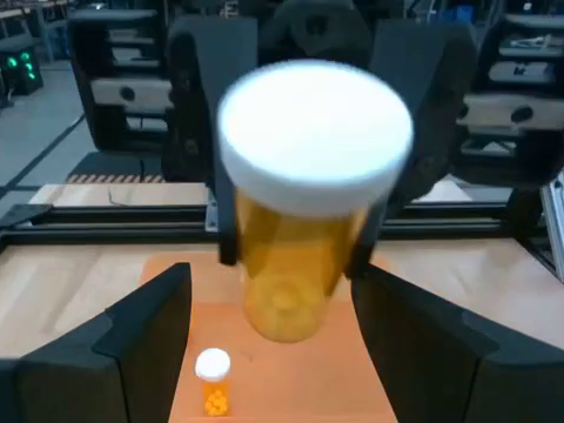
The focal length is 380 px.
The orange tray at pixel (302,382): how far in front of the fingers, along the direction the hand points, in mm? 179
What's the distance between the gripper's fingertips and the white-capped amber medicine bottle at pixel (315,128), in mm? 67
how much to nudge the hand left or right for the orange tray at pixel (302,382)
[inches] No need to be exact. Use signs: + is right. 2
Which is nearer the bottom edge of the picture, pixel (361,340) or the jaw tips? pixel (361,340)
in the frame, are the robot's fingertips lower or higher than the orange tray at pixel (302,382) higher
